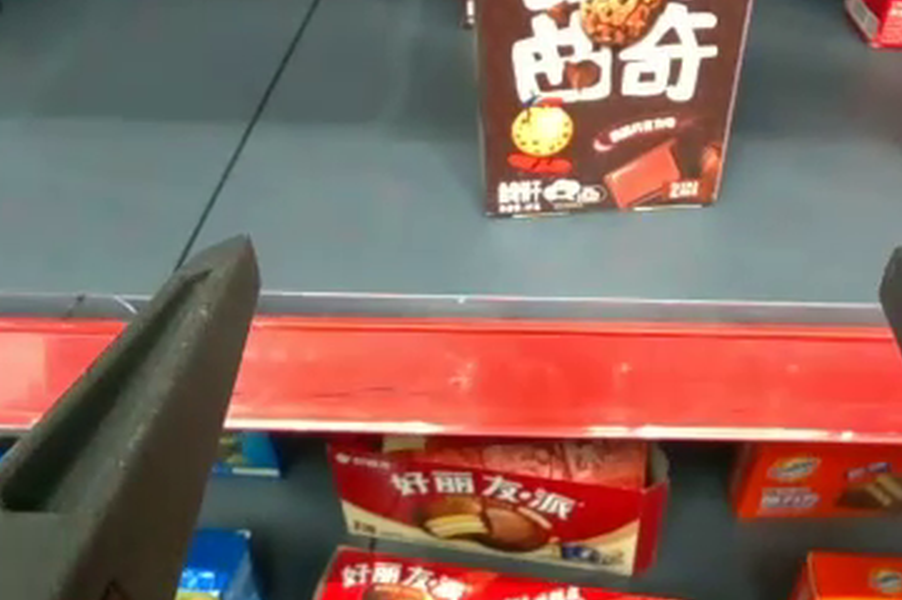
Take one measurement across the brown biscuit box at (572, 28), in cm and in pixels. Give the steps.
Actual size: about 8.8 cm
Endpoints: (478, 28), (745, 28)
Size in pixels = 745 - 478 = 267 px
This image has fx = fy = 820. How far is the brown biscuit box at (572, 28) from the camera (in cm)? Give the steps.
Distance = focal length * actual size / size in pixels = 820 * 8.8 / 267 = 27.0 cm
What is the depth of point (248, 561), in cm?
51.9
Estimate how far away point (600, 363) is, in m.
0.268
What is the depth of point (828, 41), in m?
0.413
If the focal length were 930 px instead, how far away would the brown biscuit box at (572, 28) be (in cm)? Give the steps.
Distance = focal length * actual size / size in pixels = 930 * 8.8 / 267 = 30.7 cm
